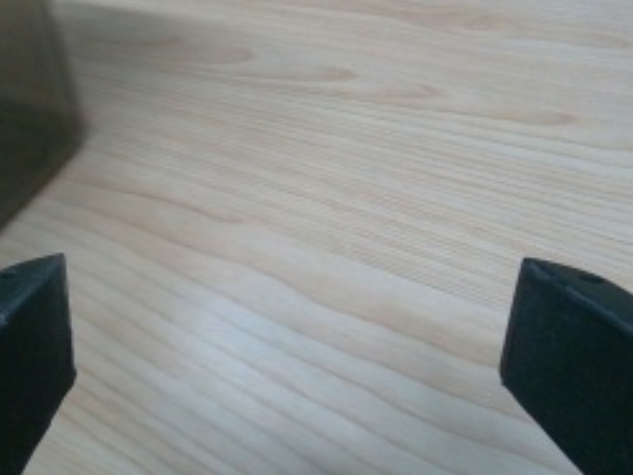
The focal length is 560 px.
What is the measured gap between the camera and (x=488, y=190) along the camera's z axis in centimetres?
19.6

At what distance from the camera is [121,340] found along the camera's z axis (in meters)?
0.156

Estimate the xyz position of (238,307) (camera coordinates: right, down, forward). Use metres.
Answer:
(-0.023, 0.021, 0.164)

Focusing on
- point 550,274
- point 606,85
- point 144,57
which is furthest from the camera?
point 144,57

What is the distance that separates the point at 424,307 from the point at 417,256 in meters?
0.019

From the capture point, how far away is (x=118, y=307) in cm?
16.4

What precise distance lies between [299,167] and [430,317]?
7.5cm

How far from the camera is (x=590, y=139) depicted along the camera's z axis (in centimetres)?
21.1

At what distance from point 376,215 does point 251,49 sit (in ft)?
0.393

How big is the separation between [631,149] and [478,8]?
0.108 metres

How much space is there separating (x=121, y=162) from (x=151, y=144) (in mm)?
15

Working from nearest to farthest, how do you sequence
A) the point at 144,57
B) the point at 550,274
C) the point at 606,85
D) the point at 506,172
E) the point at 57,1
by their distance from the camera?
1. the point at 550,274
2. the point at 506,172
3. the point at 606,85
4. the point at 144,57
5. the point at 57,1

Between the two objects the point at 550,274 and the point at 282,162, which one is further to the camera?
the point at 282,162

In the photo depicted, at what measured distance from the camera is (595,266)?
173 mm

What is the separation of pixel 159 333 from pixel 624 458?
0.117m

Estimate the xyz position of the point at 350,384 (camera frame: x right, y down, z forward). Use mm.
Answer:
(9, 39, 148)

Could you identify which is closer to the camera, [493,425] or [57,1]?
[493,425]

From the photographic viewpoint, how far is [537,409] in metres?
0.094

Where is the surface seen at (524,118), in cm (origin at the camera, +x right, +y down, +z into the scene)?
(7.5, -4.3, 22.0)

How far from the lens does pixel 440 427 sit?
0.140 m

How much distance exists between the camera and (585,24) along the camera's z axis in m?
0.262

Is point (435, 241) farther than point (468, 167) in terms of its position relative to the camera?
No

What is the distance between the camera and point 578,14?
268 millimetres
